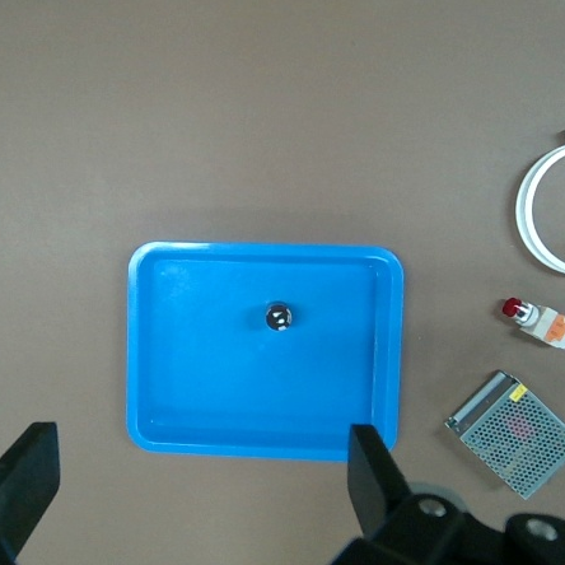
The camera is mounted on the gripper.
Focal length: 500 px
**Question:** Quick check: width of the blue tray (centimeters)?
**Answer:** 33 cm

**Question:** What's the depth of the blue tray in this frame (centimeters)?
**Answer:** 63 cm

